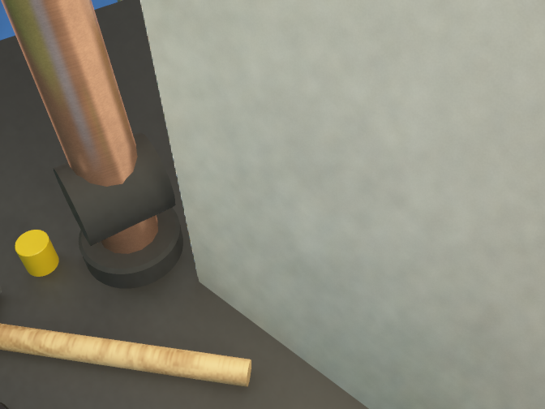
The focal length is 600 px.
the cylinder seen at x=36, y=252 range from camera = 62.5 cm
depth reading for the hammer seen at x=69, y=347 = 56.8 cm
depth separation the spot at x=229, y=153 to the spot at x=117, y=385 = 13.0 cm
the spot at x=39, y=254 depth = 62.7 cm
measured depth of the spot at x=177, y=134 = 47.3 cm
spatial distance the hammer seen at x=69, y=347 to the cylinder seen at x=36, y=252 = 11.7 cm
